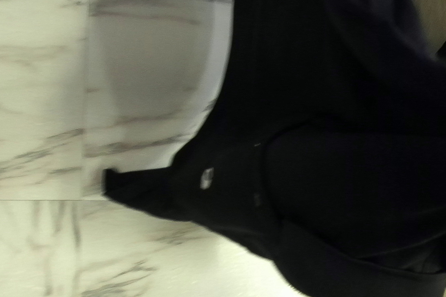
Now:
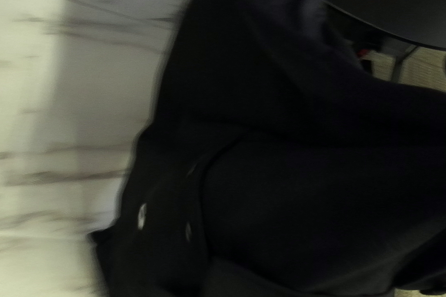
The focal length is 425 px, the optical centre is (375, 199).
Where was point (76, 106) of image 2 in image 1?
[130, 81]
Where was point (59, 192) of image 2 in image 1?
[130, 160]
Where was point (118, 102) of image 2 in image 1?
[164, 74]
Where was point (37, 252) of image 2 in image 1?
[122, 211]
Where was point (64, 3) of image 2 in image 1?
out of view
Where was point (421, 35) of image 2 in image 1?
out of view
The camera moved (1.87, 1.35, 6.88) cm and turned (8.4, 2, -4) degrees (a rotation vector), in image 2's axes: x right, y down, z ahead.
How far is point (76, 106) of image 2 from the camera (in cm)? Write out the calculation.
In image 1: (130, 81)
Lens distortion: small
Corrected for the turn = (130, 81) rotated by (-8.4, -2, 4) degrees = (125, 127)
Shift in x = 125 - 76 = 49 px
Pixels from centre = 125 - 375 = -250 px
Depth = (focal length * move right - pixels from centre * move ahead) / shift = (425 * 1.87 - (-250) * 6.88) / 49 = (794.75 - (-1720)) / 49 = 2514.75 / 49 = 51.3 cm
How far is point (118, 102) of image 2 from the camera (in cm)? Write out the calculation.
In image 1: (164, 74)
Lens distortion: small
Corrected for the turn = (164, 74) rotated by (-8.4, -2, 4) degrees = (160, 123)
Shift in x = 160 - 118 = 42 px
Pixels from centre = 160 - 375 = -215 px
Depth = (focal length * move right - pixels from centre * move ahead) / shift = (425 * 1.87 - (-215) * 6.88) / 42 = (794.75 - (-1479.2)) / 42 = 2273.95 / 42 = 54.1 cm
